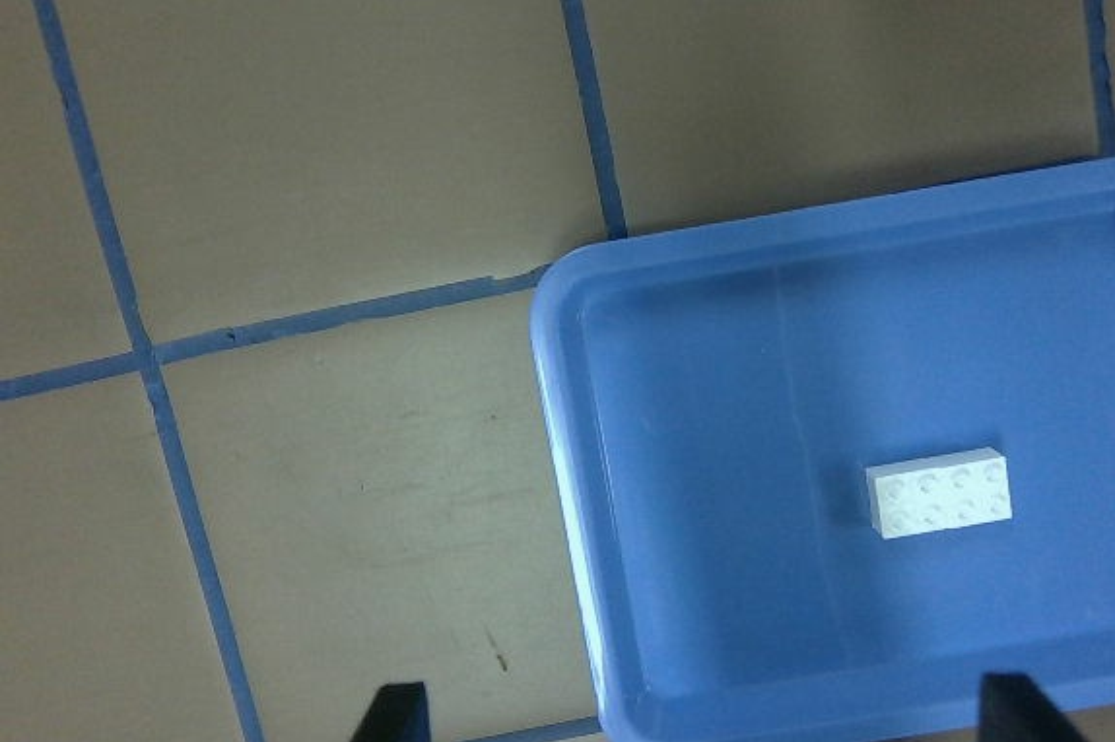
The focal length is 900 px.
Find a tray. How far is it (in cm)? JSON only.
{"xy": [583, 548], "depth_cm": 44.0}
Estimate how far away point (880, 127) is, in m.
0.434
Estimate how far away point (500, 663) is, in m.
0.476
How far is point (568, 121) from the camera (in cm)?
43.3
